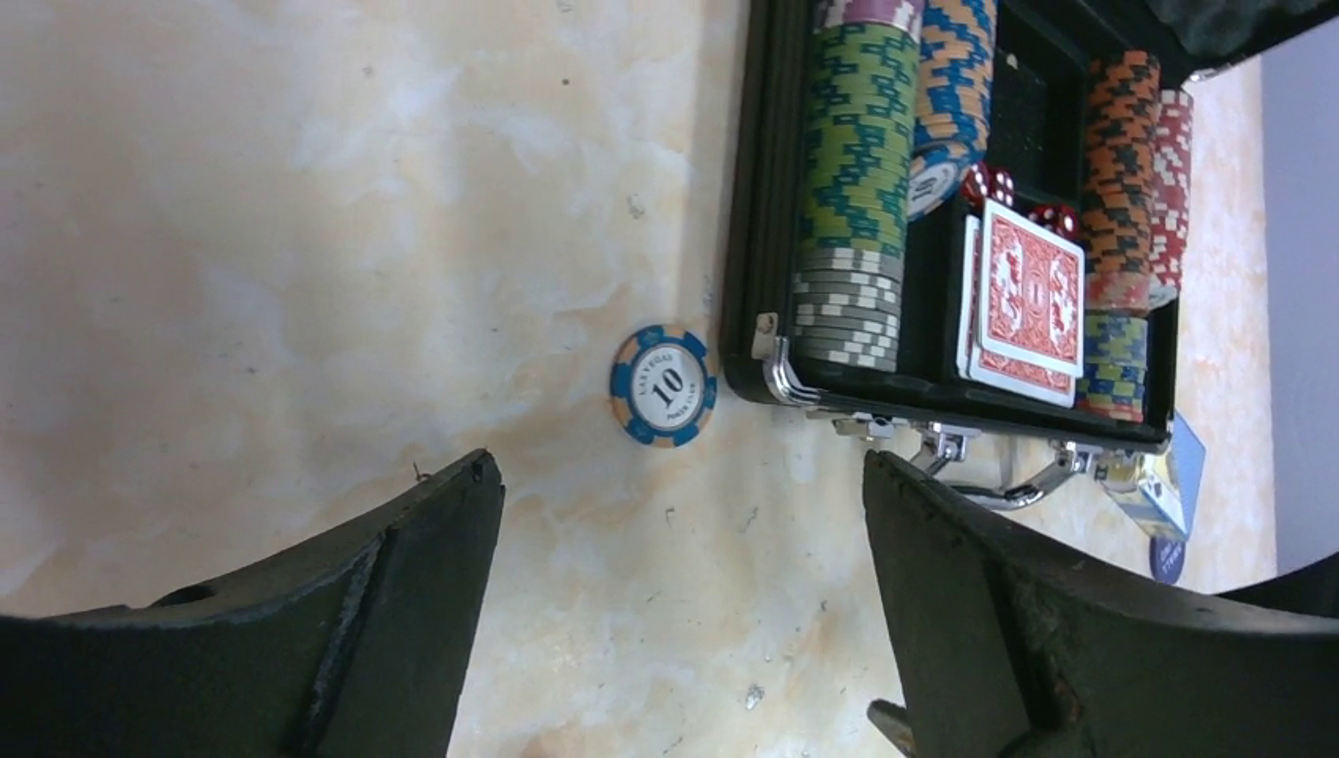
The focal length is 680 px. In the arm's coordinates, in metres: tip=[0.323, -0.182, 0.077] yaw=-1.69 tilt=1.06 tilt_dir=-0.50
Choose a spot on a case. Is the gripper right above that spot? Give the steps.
Case: at (1202, 35)
Spot straight below the gripper: (560, 456)
Error right in the picture ~ 0.339 m
Error up in the picture ~ 0.218 m
Picture right, in the arm's axes = (cos(yaw), sin(yaw)) = (cos(-1.69), sin(-1.69)) = (-0.119, -0.993)
Picture up, in the arm's axes = (-sin(yaw), cos(yaw)) = (0.993, -0.119)
Move = error right * picture right + error up * picture up = 0.339 * (-0.119, -0.993) + 0.218 * (0.993, -0.119) = (0.176, -0.363) m
Goal = tip + move = (0.323, -0.182) + (0.176, -0.363) = (0.499, -0.545) m
Distance to move = sqrt(0.176**2 + (-0.363)**2) = 0.403 m
Lined up (within 0.02 m)? 0.403 >= 0.02, so no
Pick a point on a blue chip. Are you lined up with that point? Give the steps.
Blue chip: at (662, 378)
Spot straight below the gripper: (560, 456)
Error right in the picture ~ 0.035 m
Error up in the picture ~ 0.025 m
Picture right, in the arm's axes = (cos(yaw), sin(yaw)) = (cos(-1.69), sin(-1.69)) = (-0.119, -0.993)
Picture up, in the arm's axes = (-sin(yaw), cos(yaw)) = (0.993, -0.119)
Move = error right * picture right + error up * picture up = 0.035 * (-0.119, -0.993) + 0.025 * (0.993, -0.119) = (0.021, -0.038) m
Goal = tip + move = (0.323, -0.182) + (0.021, -0.038) = (0.344, -0.220) m
Distance to move = sqrt(0.021**2 + (-0.038)**2) = 0.043 m
Lined up (within 0.02 m)? 0.043 >= 0.02, so no
